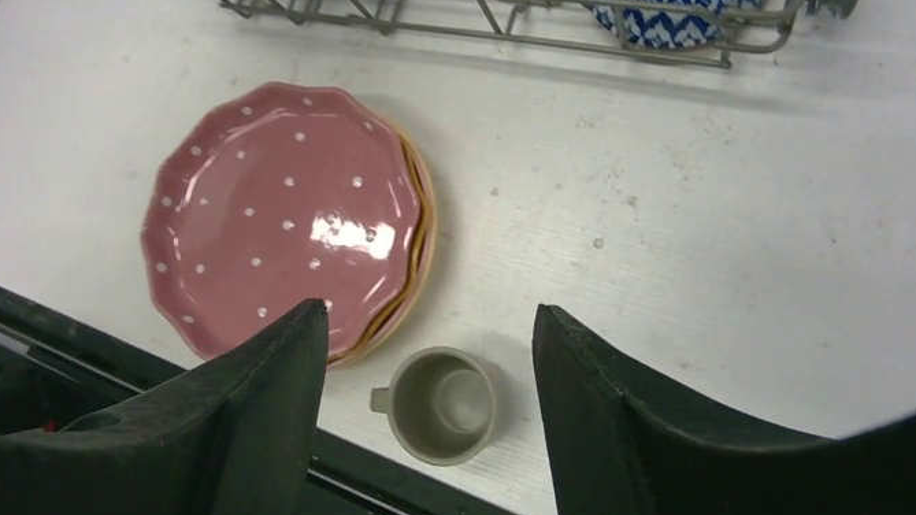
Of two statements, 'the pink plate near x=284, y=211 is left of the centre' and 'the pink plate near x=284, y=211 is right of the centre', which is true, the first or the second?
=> the first
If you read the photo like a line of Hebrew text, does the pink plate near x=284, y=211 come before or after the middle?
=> after
